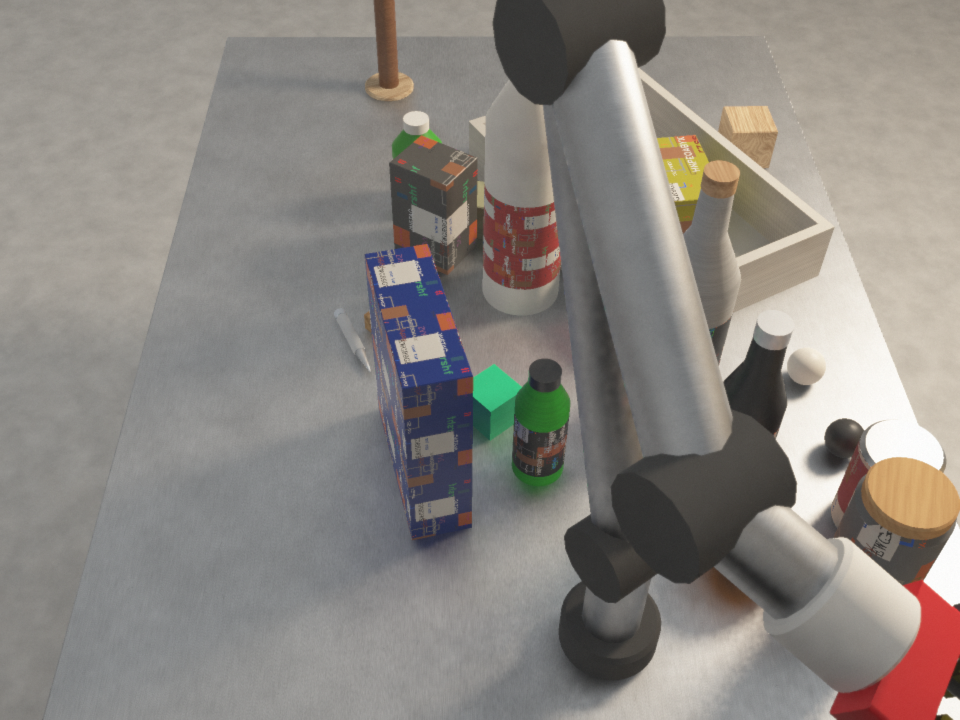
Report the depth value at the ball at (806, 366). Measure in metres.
Approx. 1.097 m.
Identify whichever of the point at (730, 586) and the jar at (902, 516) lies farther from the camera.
The point at (730, 586).
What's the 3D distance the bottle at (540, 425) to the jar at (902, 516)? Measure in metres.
Approx. 0.314 m.
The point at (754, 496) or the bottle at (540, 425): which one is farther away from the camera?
The bottle at (540, 425).
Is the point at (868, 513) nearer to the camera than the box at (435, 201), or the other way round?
The point at (868, 513).
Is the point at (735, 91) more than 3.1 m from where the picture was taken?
No.
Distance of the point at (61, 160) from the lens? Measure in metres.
Approx. 2.745 m.
